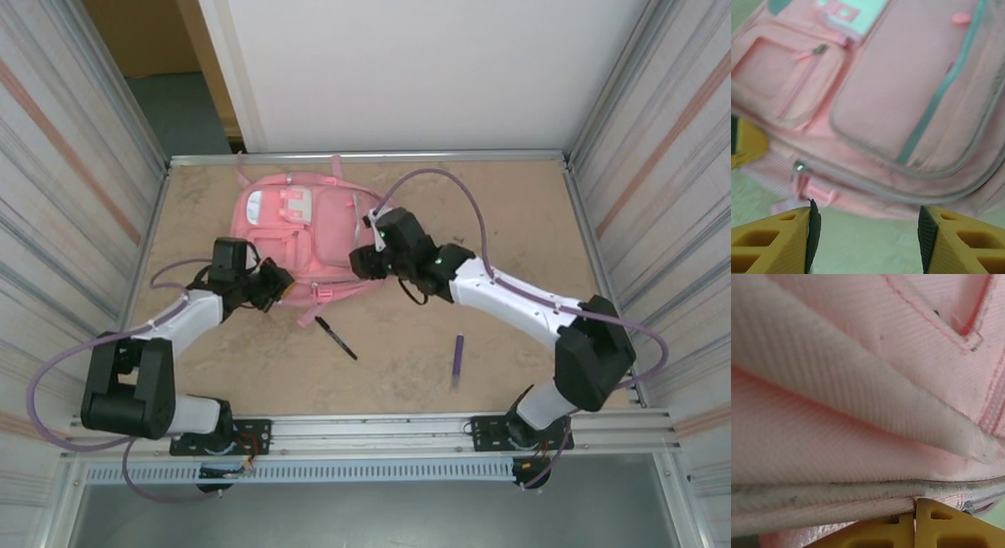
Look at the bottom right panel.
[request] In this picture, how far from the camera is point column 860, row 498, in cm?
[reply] 8
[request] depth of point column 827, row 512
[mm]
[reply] 70
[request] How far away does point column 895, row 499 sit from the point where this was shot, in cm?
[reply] 8
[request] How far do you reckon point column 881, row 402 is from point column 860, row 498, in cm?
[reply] 2
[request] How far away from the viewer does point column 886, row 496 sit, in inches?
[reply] 3
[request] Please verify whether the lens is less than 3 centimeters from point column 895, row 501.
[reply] no
